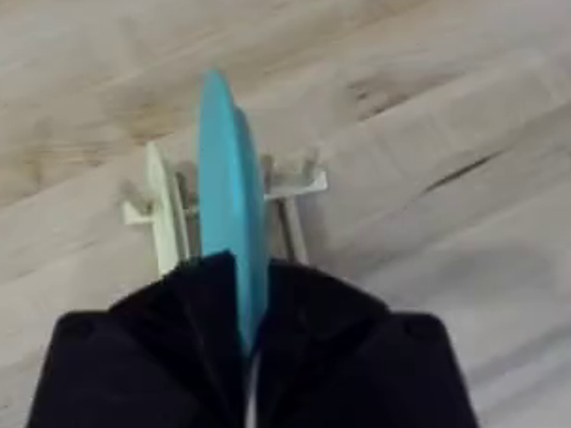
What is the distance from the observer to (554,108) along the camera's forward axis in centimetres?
45.6

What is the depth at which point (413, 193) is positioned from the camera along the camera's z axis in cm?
44.1

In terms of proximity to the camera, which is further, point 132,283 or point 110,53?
point 110,53

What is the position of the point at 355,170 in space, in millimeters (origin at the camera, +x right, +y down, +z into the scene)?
(44, -28, 443)

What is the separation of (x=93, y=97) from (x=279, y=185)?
5.38 inches

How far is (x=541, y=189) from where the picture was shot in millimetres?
444

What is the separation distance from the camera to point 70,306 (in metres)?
0.417

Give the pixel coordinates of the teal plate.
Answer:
(223,193)

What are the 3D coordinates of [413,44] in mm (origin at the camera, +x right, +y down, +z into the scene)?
(84, -112, 463)

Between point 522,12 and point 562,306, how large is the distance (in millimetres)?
195

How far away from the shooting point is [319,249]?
0.431 m

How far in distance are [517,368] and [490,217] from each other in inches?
3.64

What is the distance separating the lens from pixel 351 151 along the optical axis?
445 millimetres

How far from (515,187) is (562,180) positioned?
0.030 m

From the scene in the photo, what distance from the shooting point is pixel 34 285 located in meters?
0.419

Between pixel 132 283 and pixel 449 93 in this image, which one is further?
pixel 449 93

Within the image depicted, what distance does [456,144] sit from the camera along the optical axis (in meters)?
0.449
